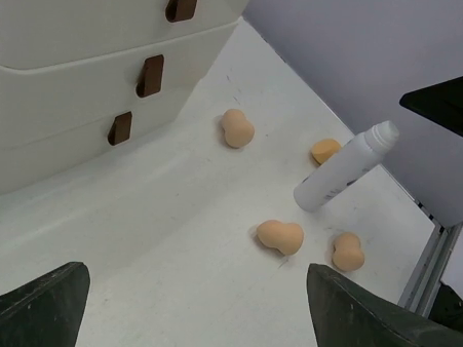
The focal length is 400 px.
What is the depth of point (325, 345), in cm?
12.7
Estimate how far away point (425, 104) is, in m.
0.419
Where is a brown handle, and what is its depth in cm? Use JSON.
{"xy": [182, 5], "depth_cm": 29.7}
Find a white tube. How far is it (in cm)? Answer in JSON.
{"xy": [367, 149], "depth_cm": 46.1}
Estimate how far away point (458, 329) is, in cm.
51.9
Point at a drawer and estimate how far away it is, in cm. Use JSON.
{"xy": [45, 21], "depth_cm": 23.3}
